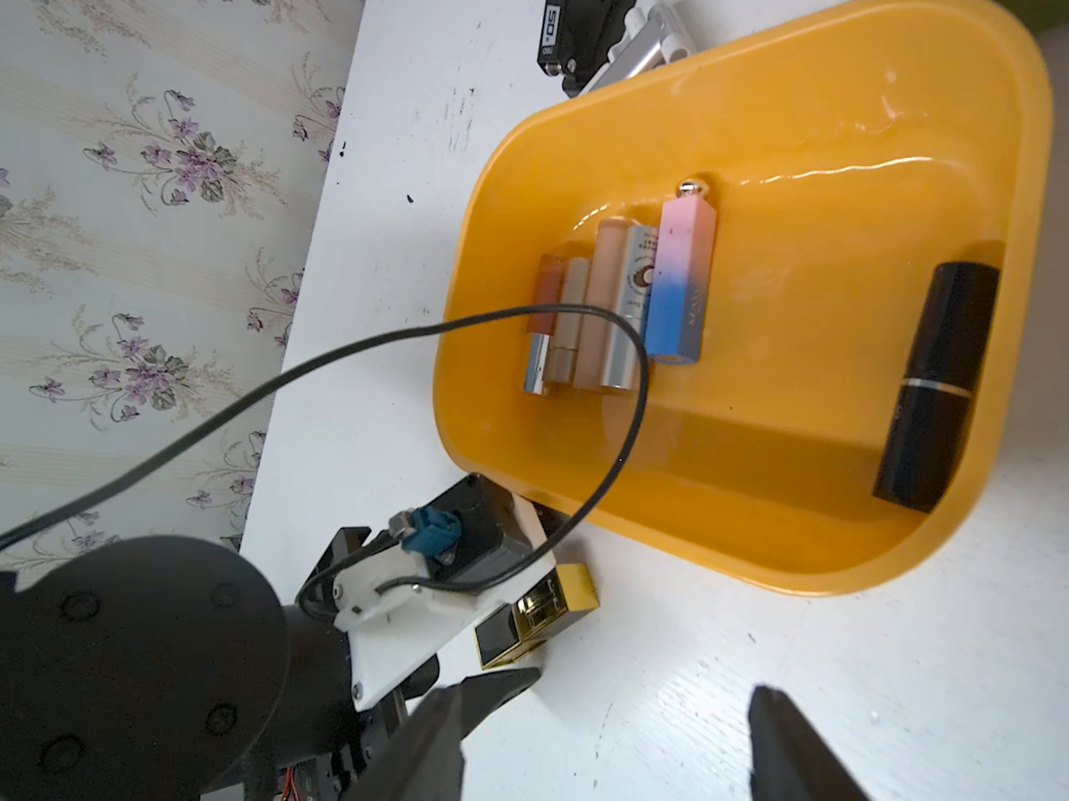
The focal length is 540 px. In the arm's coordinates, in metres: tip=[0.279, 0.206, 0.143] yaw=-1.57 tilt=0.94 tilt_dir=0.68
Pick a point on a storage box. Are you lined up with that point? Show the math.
Storage box: at (1020, 99)
Going straight down, the gripper lands at: (846, 627)
Error right in the image ≈ 0.071 m
Error up in the image ≈ 0.131 m
Image right, in the arm's axes = (cos(yaw), sin(yaw)) = (cos(-1.57), sin(-1.57)) = (0.001, -1.000)
Image up, in the arm's axes = (-sin(yaw), cos(yaw)) = (1.000, 0.001)
Move = error right × image right + error up × image up = 0.071 × (0.001, -1.000) + 0.131 × (1.000, 0.001) = (0.131, -0.071) m
New position = tip + move = (0.279, 0.206) + (0.131, -0.071) = (0.410, 0.135) m
Distance to move = √(0.131² + (-0.071)²) = 0.149 m
Lined up (within 0.02 m)? 0.149 ≥ 0.02, so no
